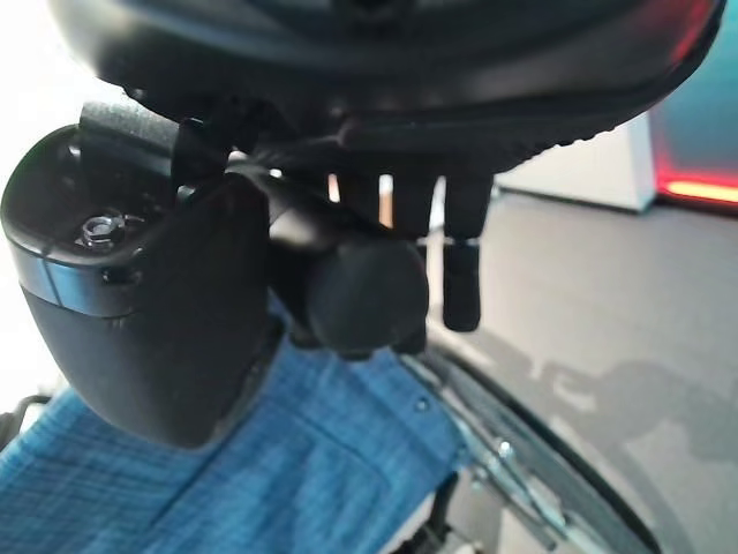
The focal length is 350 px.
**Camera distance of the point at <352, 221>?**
7.9 cm

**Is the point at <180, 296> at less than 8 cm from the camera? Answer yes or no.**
yes

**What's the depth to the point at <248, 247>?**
7.0 cm

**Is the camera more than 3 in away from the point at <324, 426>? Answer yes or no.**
yes

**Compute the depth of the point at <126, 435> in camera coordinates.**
11.2 cm

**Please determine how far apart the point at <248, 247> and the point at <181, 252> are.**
1.5 cm

